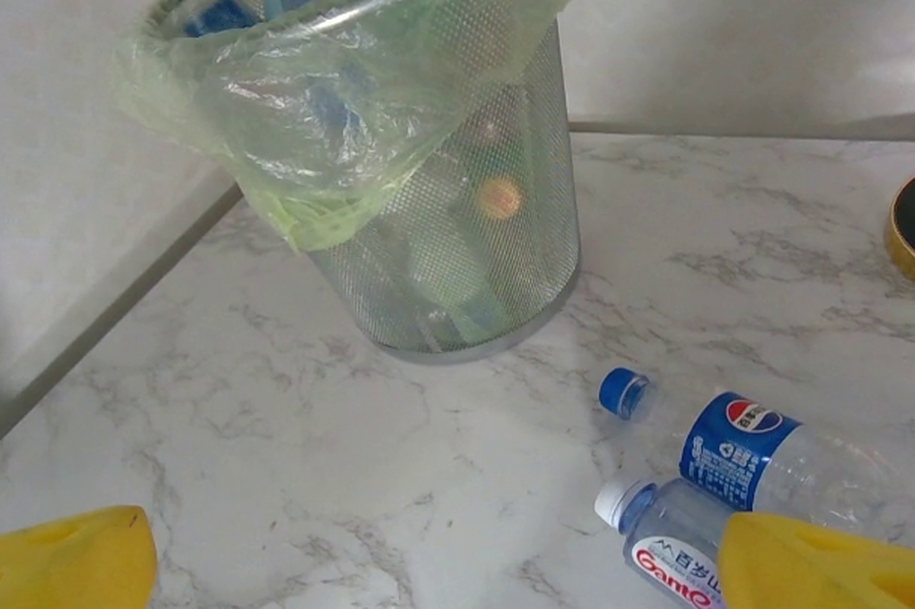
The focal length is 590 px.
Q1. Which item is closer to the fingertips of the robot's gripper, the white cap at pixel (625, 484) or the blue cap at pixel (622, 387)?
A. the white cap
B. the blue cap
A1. A.

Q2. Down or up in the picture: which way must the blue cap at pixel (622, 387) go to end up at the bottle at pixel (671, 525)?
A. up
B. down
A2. B.

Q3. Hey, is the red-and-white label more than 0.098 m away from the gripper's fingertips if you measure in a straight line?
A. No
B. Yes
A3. B.

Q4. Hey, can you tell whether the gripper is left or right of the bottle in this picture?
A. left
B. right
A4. A.

